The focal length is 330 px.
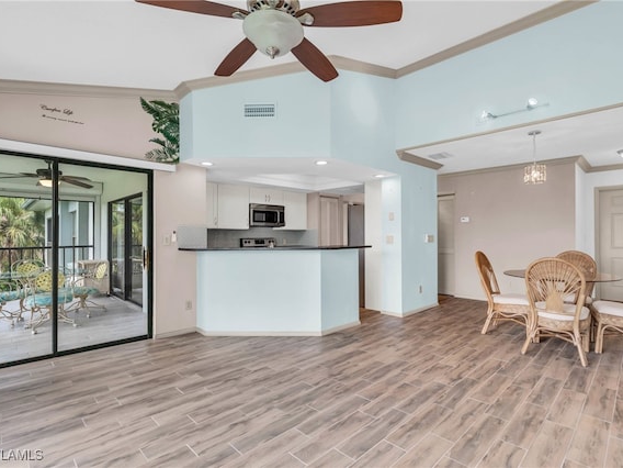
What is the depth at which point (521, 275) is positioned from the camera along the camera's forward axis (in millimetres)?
3697

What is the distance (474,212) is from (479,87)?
2887 mm

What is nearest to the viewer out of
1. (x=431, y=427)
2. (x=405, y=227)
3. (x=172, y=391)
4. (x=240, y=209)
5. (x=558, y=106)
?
(x=431, y=427)

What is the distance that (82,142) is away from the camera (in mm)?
3468

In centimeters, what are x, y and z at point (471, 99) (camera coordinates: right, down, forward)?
(177, -149, 364)

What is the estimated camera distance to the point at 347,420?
7.01ft

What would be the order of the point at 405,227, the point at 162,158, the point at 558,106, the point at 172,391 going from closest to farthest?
the point at 172,391 < the point at 558,106 < the point at 162,158 < the point at 405,227

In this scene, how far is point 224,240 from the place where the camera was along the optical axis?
6.08m

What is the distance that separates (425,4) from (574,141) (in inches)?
105

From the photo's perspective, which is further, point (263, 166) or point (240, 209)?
point (240, 209)

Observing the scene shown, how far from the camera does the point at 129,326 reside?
13.5ft

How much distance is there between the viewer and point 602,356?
3.18 metres

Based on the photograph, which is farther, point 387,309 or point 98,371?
point 387,309

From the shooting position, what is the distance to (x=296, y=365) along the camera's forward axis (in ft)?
10.0

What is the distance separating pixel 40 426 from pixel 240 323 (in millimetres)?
2043

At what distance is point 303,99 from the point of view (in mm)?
3604

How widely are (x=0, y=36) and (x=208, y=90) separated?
1.66 meters

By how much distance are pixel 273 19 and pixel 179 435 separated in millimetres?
2512

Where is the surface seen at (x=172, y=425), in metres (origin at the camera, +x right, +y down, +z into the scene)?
(-0.87, 1.21, 2.11)

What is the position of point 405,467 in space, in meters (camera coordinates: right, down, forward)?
(0.48, 1.20, 1.70)

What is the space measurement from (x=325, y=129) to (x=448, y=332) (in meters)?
2.82

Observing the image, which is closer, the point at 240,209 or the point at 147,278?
the point at 147,278

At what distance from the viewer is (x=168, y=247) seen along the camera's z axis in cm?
398
